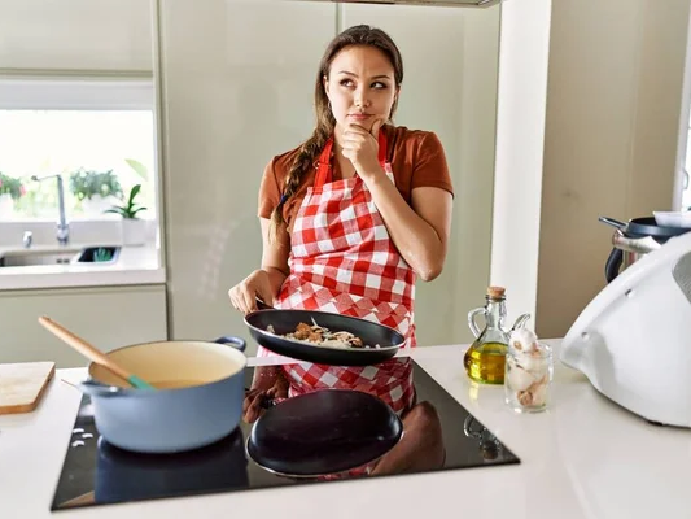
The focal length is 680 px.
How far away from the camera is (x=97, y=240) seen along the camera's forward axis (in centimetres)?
252

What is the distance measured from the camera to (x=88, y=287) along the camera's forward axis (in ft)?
6.45

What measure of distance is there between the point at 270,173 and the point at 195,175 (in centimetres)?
57

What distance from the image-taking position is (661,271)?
2.74 feet

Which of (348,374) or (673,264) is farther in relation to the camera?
(348,374)

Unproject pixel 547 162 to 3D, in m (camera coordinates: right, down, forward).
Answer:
(0.50, -0.24, 1.72)

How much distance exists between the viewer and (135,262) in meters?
2.14

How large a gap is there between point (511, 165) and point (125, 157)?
1448 mm

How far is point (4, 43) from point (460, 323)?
5.20 feet

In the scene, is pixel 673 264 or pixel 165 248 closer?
pixel 673 264

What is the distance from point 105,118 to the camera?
2.54 metres

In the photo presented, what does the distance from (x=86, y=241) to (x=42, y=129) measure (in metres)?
0.45

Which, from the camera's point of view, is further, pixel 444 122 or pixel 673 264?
pixel 444 122

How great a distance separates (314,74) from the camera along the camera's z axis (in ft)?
6.65

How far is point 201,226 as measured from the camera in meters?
2.01

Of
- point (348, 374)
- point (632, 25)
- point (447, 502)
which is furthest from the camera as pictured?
point (632, 25)

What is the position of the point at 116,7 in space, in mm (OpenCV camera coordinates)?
(-654, -718, 1939)

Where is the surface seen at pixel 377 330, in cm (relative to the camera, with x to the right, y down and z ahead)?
(5, 11, 108)

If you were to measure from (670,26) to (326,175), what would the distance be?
3.18 feet

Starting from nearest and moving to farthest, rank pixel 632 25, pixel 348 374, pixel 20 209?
pixel 348 374 → pixel 632 25 → pixel 20 209

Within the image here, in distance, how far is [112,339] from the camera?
2.00 meters

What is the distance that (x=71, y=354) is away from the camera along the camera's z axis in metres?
2.00

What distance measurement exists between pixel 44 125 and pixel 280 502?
89.1 inches
